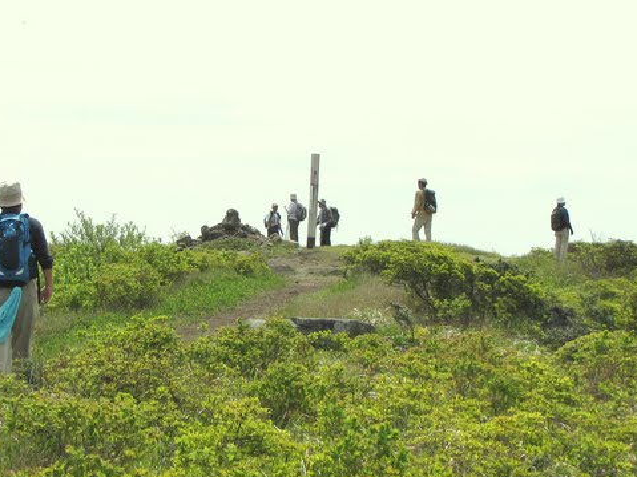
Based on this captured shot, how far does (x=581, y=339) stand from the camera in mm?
11821

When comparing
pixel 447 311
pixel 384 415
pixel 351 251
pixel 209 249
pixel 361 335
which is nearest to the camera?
pixel 384 415

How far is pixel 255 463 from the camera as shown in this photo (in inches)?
234

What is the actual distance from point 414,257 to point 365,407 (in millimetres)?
7646

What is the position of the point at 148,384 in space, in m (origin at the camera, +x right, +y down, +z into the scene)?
(-1.46, 1.26, 8.43)

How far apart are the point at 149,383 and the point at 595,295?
423 inches

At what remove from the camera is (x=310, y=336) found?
37.7 ft

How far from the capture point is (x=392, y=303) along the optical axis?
52.6 ft

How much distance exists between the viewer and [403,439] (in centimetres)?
753

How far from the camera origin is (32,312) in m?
10.1

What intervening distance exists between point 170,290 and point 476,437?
1237 centimetres

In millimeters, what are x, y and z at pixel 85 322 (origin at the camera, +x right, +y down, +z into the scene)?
(-3759, 1358, 15767)

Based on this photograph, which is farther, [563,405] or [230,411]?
[563,405]

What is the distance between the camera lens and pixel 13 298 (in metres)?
9.83

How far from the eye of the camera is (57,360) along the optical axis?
33.8 ft

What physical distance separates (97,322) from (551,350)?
6.99 m

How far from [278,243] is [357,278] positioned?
1185 cm

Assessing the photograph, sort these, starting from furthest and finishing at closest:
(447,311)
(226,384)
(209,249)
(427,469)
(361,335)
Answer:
(209,249)
(447,311)
(361,335)
(226,384)
(427,469)

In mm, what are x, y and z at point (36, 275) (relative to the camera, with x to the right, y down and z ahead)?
(-2936, 391, 10127)

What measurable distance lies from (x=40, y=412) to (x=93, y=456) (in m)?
0.95

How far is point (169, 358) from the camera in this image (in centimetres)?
919

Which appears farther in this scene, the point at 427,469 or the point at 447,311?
the point at 447,311

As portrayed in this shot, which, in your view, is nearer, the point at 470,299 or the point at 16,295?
the point at 16,295
